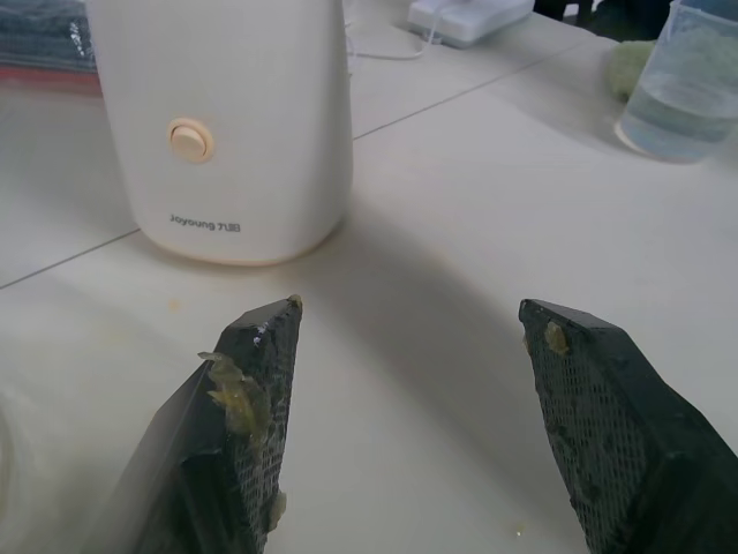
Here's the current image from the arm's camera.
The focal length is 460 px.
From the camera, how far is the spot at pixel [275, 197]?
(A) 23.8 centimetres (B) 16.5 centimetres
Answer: (A) 23.8 centimetres
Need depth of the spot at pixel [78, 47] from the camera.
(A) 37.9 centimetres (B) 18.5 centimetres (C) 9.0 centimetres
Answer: (A) 37.9 centimetres
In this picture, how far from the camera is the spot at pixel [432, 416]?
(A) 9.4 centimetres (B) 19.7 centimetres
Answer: (B) 19.7 centimetres
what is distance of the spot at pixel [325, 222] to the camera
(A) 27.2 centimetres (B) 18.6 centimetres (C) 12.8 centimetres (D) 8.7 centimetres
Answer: (A) 27.2 centimetres
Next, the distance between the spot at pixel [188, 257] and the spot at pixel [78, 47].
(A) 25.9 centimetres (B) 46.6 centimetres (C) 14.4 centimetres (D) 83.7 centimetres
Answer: (A) 25.9 centimetres
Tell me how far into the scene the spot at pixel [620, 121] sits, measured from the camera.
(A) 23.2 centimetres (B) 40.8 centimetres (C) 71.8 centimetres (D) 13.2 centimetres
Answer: (B) 40.8 centimetres
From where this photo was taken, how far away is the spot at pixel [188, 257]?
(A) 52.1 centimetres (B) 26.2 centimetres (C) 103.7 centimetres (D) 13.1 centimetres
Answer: (B) 26.2 centimetres
